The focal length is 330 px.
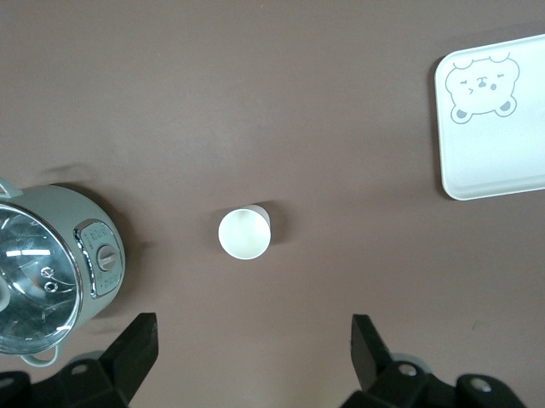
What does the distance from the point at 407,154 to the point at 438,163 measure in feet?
0.165

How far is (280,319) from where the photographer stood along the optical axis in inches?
23.49

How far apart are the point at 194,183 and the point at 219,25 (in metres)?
0.249

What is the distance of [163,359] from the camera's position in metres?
0.639

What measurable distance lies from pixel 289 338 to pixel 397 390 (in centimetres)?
54.2

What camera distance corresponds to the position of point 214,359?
2.060 ft

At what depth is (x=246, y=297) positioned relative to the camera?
594mm

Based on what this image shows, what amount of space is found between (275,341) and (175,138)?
402 millimetres

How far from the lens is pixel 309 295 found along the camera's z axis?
582mm

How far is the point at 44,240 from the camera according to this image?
48.0cm

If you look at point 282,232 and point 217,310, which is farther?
point 217,310

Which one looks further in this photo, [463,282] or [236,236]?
[463,282]

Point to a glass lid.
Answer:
(47, 285)

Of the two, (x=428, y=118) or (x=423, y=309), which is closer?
(x=428, y=118)

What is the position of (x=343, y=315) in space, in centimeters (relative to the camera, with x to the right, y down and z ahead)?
(12.1, 19.2, 58.4)

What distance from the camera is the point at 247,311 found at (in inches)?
23.63

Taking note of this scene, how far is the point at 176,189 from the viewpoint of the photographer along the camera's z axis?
56.4cm

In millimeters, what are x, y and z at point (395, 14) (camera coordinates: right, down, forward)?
(176, -283, 478)
